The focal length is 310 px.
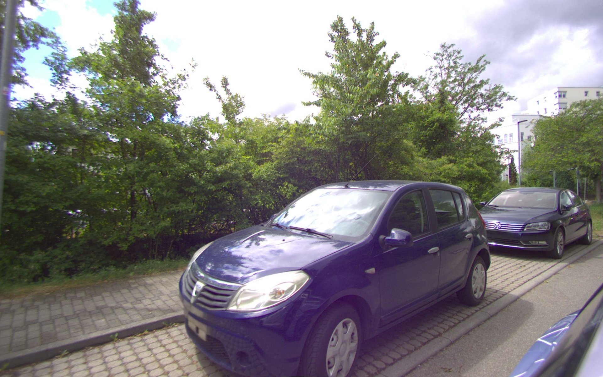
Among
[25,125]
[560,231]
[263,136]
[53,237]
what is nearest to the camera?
[25,125]

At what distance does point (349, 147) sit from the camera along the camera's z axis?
374 inches

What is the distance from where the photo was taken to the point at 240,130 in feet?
34.6

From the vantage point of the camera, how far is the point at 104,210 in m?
7.21

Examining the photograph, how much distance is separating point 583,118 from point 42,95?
2059 centimetres

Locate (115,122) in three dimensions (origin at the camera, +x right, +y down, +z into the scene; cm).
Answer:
(-394, -129, 674)

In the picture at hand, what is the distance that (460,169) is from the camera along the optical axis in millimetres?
15296

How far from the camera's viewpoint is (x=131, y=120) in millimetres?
6253

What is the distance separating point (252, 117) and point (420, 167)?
758cm

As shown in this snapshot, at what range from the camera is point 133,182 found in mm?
7407

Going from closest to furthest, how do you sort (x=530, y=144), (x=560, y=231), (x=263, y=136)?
(x=560, y=231) → (x=263, y=136) → (x=530, y=144)

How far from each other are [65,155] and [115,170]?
1672mm

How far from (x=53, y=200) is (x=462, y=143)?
17.5 metres

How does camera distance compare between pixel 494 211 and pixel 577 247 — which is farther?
pixel 577 247

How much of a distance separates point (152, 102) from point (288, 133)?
330 cm

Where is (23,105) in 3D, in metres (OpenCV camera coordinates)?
(-5.95, -1.65, 6.76)

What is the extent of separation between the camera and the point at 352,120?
8708mm

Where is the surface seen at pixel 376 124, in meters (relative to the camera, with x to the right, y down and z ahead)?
(2.57, -1.90, 10.19)

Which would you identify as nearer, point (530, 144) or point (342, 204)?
point (342, 204)

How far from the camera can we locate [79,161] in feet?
20.8

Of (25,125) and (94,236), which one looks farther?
(94,236)

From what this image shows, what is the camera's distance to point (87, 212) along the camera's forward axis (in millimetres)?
6262

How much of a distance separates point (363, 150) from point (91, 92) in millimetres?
7853
